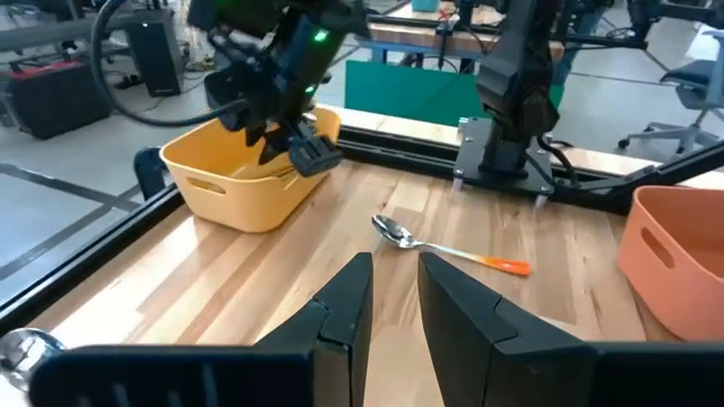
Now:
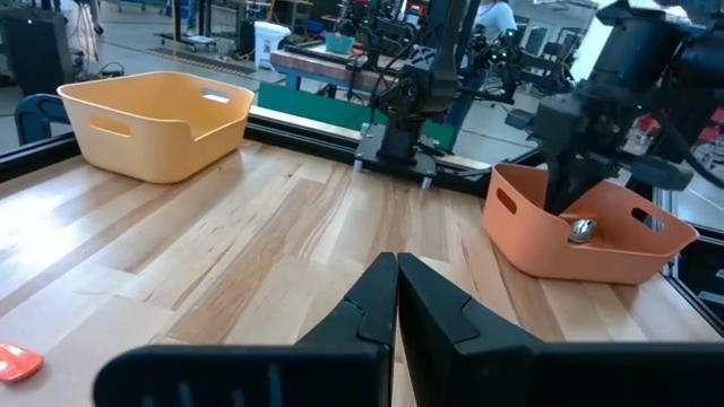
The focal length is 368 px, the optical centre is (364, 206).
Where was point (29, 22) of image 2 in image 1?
[145, 25]
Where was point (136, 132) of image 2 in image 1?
[230, 192]
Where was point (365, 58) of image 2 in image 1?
[457, 17]
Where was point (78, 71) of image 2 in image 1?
[186, 61]
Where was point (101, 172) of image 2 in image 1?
[205, 223]
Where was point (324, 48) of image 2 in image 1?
[409, 8]
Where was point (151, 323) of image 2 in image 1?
out of view
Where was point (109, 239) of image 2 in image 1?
[216, 311]
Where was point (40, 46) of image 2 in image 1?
[156, 46]
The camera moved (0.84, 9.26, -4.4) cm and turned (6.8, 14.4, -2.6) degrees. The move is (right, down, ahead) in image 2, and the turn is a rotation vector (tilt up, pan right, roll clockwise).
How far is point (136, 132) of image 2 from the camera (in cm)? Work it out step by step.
In image 1: (230, 192)
Lens distortion: small
Corrected for the turn = (230, 192) rotated by (-6.8, -14.4, 2.6) degrees = (111, 228)
Parallax in y = 228 - 132 = 96 px
Pixels from centre = 228 - 206 = 22 px
Depth = (focal length * move down - pixels from centre * move ahead) / parallax = (368 * 9.26 - 22 * (-4.4)) / 96 = (3407.68 - (-96.8)) / 96 = 3504.48 / 96 = 36.5 cm
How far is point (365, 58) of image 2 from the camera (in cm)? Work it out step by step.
In image 1: (457, 17)
Lens distortion: small
Corrected for the turn = (457, 17) rotated by (-6.8, -14.4, 2.6) degrees = (367, 76)
Parallax in y = 76 - 58 = 18 px
Pixels from centre = 76 - 206 = -130 px
Depth = (focal length * move down - pixels from centre * move ahead) / parallax = (368 * 9.26 - (-130) * (-4.4)) / 18 = (3407.68 - 572) / 18 = 2835.68 / 18 = 157.5 cm
